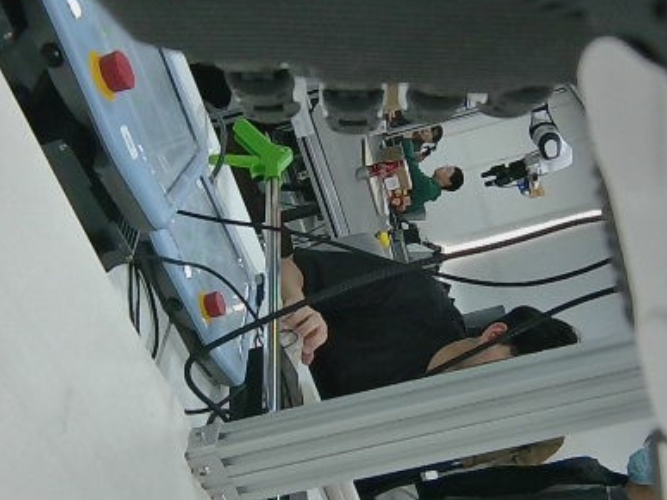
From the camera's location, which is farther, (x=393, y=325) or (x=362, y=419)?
(x=393, y=325)

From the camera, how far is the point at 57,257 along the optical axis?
0.50 metres

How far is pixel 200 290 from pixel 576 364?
0.45 m

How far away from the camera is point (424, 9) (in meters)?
0.08

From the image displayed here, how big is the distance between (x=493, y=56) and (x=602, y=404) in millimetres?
526

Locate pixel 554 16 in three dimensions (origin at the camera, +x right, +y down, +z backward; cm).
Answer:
(2.2, -2.4, -8.1)

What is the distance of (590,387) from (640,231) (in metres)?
0.51

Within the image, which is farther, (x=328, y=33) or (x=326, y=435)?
(x=326, y=435)

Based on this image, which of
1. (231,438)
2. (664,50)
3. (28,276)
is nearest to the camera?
(664,50)

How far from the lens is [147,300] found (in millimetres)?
815

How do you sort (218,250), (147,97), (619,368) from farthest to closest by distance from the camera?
(218,250)
(147,97)
(619,368)

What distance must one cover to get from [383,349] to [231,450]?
105.3 centimetres

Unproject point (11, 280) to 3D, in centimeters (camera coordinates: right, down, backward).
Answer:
(-17.6, 1.7, -44.1)

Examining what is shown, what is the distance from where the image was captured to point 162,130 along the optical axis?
70.7 cm

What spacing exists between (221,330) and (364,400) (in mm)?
353

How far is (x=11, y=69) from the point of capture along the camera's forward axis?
56.7cm

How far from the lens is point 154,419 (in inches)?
22.55

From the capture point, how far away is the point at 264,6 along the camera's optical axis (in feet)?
0.27

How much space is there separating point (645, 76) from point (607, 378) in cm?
52.6

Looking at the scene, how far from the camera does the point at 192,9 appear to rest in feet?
0.28

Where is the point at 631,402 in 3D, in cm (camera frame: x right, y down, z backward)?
(21.4, 11.0, -56.4)

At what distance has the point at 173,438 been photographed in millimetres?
593

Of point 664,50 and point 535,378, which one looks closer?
point 664,50
